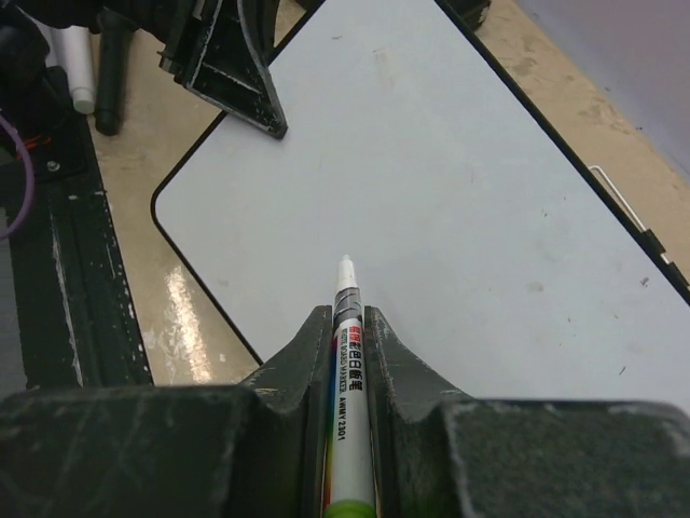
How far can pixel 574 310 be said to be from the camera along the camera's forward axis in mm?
281

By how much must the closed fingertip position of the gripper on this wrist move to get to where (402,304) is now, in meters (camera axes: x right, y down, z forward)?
(0.038, 0.011, 0.167)

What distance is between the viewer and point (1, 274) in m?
0.462

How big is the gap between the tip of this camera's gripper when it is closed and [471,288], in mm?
171

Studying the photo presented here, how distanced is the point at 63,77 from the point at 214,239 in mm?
432

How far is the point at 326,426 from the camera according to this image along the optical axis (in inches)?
3.79

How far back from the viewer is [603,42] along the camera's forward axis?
0.629 m

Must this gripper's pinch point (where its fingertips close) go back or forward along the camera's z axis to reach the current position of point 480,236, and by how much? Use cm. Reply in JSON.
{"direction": "forward", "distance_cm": 14.1}

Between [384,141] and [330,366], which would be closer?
[330,366]

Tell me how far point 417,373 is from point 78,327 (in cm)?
46.7

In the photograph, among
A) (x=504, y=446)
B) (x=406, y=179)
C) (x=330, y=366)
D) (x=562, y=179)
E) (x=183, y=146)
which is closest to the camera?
(x=504, y=446)

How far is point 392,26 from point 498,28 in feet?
1.643

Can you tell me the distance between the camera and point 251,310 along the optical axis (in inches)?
14.14

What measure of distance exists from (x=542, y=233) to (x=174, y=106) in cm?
52.5

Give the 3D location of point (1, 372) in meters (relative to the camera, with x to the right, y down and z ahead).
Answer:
(-0.351, 0.107, 0.418)

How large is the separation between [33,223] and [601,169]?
70.3 centimetres

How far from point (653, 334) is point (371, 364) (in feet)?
0.838

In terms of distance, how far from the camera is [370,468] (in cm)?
8.8

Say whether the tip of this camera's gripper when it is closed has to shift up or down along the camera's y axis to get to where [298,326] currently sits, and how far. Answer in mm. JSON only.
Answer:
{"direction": "down", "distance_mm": 32}

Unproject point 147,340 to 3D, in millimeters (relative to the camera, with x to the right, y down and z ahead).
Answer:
(-218, 79, 446)

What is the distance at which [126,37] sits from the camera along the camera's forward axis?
2.019ft

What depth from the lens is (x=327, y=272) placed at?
331mm

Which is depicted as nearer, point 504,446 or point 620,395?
point 504,446

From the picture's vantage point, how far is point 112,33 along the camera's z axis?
0.596m

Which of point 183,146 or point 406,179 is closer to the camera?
point 406,179

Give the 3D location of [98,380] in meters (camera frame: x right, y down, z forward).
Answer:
(-0.255, 0.115, 0.420)

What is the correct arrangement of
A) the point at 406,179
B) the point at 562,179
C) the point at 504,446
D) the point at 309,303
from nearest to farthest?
1. the point at 504,446
2. the point at 562,179
3. the point at 406,179
4. the point at 309,303
